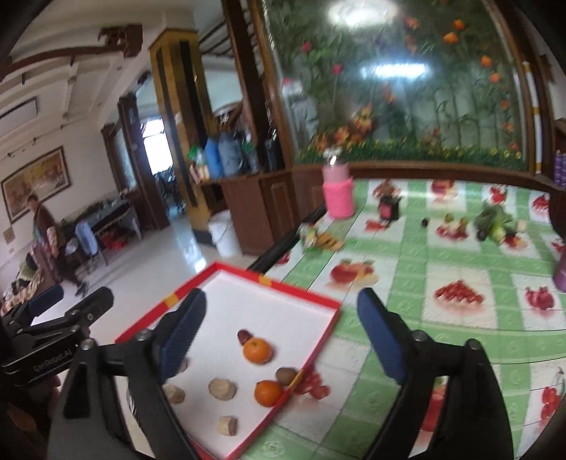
As for the point at (96, 250) and the point at (269, 71), the farther away is the point at (96, 250).
Of the point at (320, 271) and the point at (103, 207), the shallower in depth is the point at (320, 271).
Measured point to point, the point at (269, 71) and the point at (218, 204) are 141 cm apart.
Along the camera's viewing axis, the point at (159, 131) is 407 cm out.
